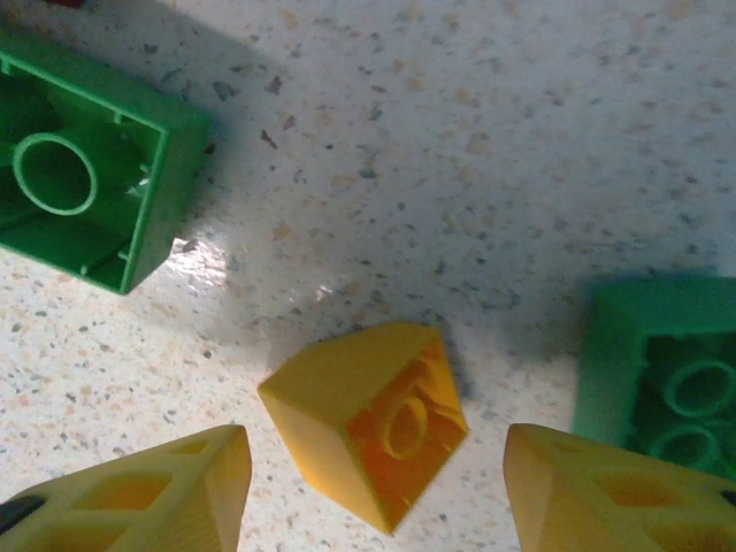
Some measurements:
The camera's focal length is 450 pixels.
(1) Suppose the arm on whichever side of the frame is closer handles the green brick at (93, 173). Is that the right-side arm? Format: JSON
Solution: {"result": "no"}
(2) If you're looking at the yellow brick at (368, 427) in the image and want to look at the green brick at (93, 173) next, which way do you shift your gaze, left or right? Format: JSON
Solution: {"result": "left"}
(3) Calling sorted(objects, key=lambda o: o.y) on pixel coordinates with y pointing down, which is first, the yellow brick at (368, 427) or the green brick at (93, 173)? Format: JSON
Solution: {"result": "the green brick"}
